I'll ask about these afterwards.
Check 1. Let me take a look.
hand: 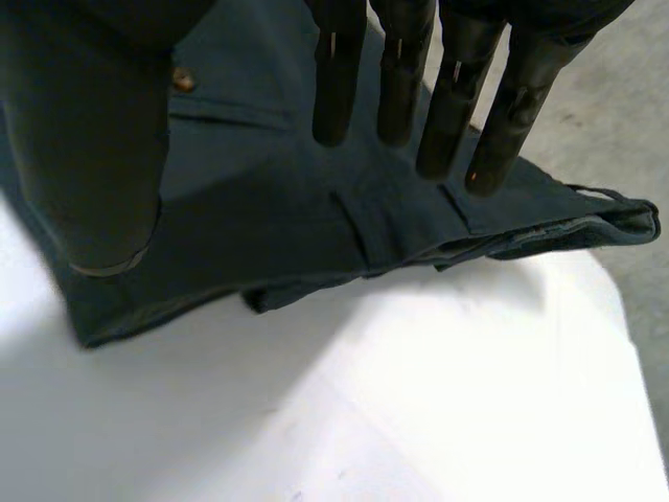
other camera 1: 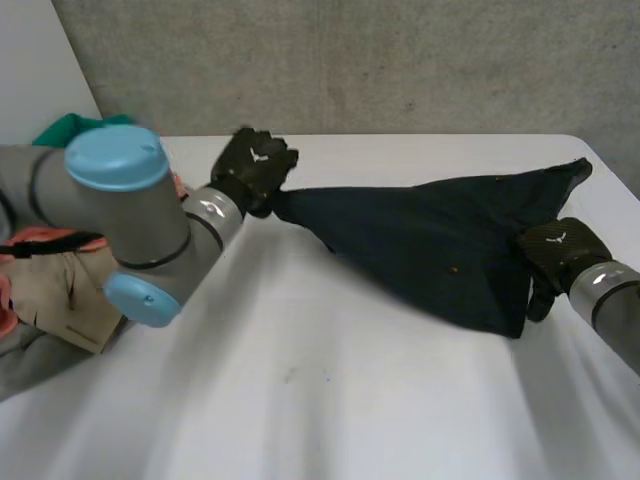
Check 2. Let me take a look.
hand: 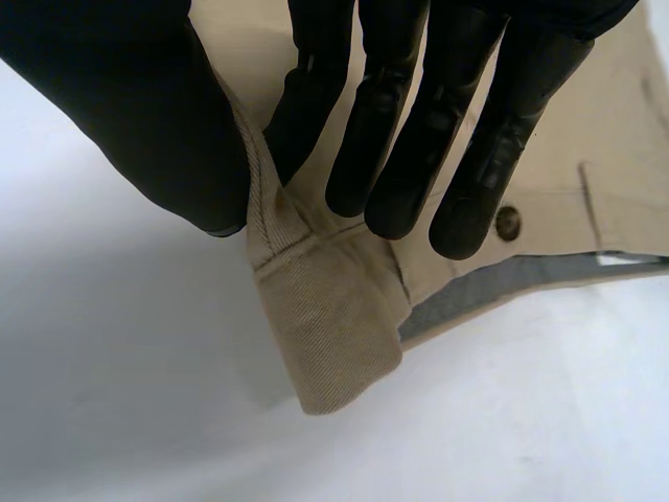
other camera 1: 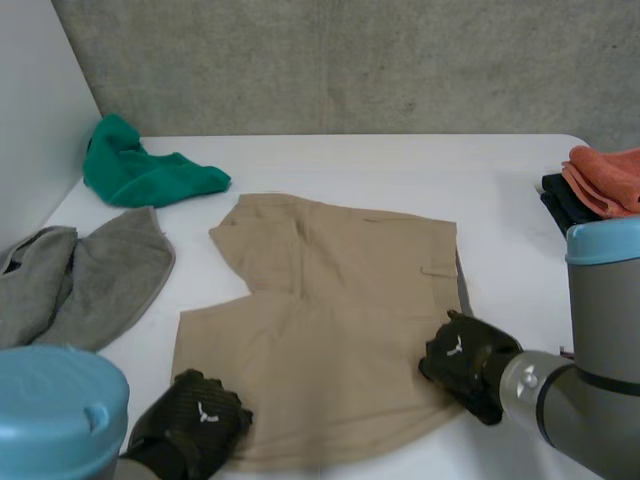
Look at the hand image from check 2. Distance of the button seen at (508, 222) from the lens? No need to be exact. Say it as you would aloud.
Twenty-two centimetres.
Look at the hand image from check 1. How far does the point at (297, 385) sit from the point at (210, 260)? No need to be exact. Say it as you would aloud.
Seven centimetres.
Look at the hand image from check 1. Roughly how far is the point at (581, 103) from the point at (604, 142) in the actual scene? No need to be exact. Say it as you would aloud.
Six centimetres.
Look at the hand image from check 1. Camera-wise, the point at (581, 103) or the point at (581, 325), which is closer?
The point at (581, 325).
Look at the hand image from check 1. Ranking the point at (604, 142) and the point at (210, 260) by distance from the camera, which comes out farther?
The point at (604, 142).
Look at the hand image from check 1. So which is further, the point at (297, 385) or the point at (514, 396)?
The point at (514, 396).
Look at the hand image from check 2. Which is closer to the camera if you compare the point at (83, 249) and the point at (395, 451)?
The point at (83, 249).
